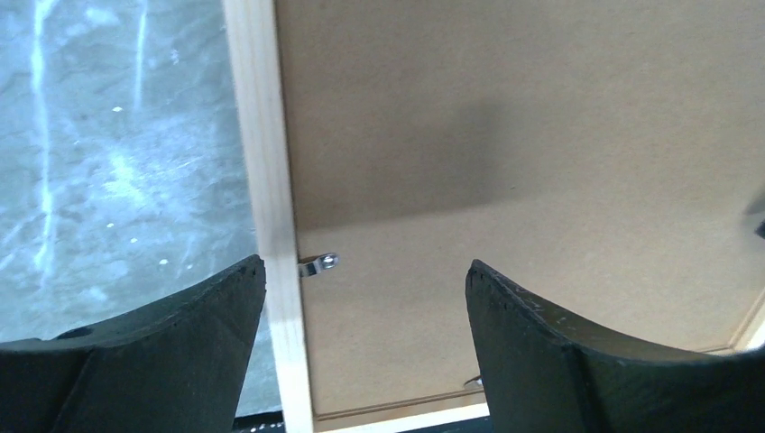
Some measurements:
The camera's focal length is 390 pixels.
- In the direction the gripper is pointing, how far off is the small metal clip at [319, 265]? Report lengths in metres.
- 0.021 metres
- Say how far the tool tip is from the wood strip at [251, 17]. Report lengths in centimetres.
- 9.5 centimetres
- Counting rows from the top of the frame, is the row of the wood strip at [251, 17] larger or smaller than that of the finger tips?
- smaller
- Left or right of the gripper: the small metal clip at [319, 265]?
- left
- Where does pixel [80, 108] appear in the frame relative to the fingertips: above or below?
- above
